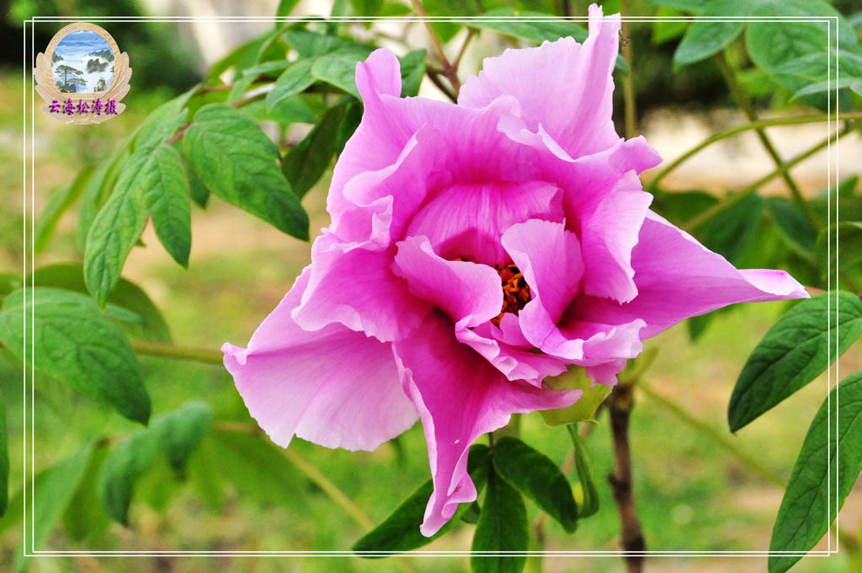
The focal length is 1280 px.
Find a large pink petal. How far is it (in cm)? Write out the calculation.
Location: (684, 282)
Edges: (577, 301), (801, 286)
Apparent span = sqrt((801 - 577)**2 + (301 - 286)**2) = 225 px
Physical span ~ 7.4 cm
Depth = focal length * physical span / apparent span = 1280 * 7.4 / 225 = 42.1 cm
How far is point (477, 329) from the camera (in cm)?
42.0
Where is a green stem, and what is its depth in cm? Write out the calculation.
Location: (762, 136)
Edges: (715, 55), (816, 227)
Apparent span = sqrt((816 - 715)**2 + (227 - 55)**2) = 199 px
Physical span ~ 9.7 cm
Depth = focal length * physical span / apparent span = 1280 * 9.7 / 199 = 62.4 cm
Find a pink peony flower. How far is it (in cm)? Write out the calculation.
Location: (476, 264)
Edges: (265, 428), (641, 139)
Apparent span = sqrt((641 - 265)**2 + (428 - 139)**2) = 474 px
Physical span ~ 15.8 cm
Depth = focal length * physical span / apparent span = 1280 * 15.8 / 474 = 42.7 cm
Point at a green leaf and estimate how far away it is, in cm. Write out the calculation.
Location: (535, 29)
Edges: (470, 20), (621, 56)
Apparent span = sqrt((621 - 470)**2 + (56 - 20)**2) = 155 px
Physical span ~ 5.8 cm
Depth = focal length * physical span / apparent span = 1280 * 5.8 / 155 = 47.9 cm
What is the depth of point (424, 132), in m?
0.424
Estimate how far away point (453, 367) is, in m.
0.436
